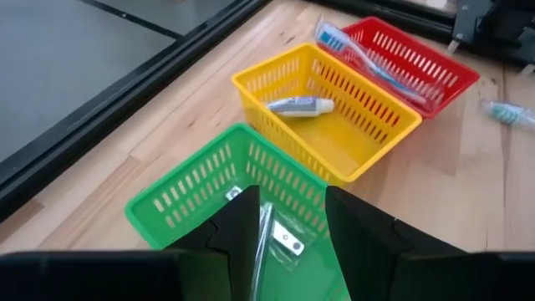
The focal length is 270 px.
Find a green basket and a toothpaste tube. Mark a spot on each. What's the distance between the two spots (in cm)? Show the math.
Green basket: pixel (196, 188), depth ≈ 22.1 cm
Toothpaste tube: pixel (302, 105), depth ≈ 28.8 cm
Offset across the image ≈ 12.3 cm
Depth offset = 28.8 - 22.1 = 6.7 cm
Distance = √(offset across the image² + depth offset²) = √(12.3² + 6.7²) = 14.0 cm
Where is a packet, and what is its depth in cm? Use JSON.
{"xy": [280, 238], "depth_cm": 22.0}
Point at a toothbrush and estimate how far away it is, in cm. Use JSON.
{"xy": [367, 61], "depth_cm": 30.0}
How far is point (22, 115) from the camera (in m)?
1.355
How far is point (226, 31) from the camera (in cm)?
40.5
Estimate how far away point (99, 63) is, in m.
1.643
